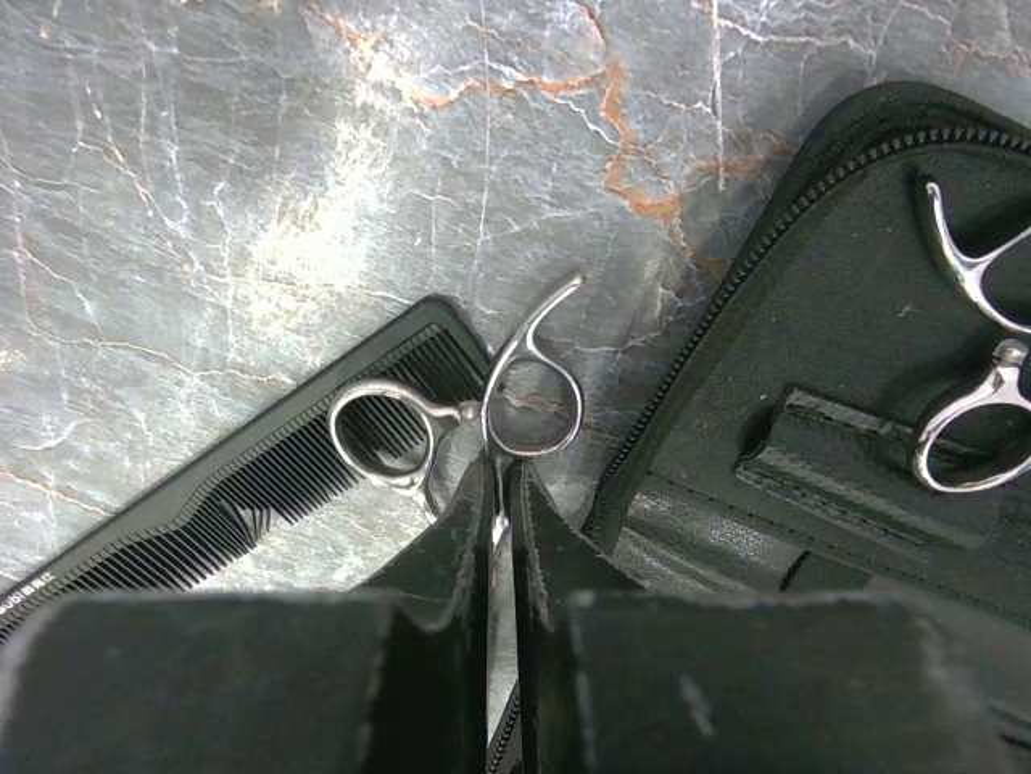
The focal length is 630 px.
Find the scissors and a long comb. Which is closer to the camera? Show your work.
Scissors: pixel (996, 387), depth ≈ 12.0 cm
Long comb: pixel (277, 466), depth ≈ 15.2 cm
Depths: 12.0 < 15.2
Closer to the camera: scissors
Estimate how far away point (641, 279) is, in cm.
13.1
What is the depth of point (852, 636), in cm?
3.3
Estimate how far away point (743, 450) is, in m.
0.138
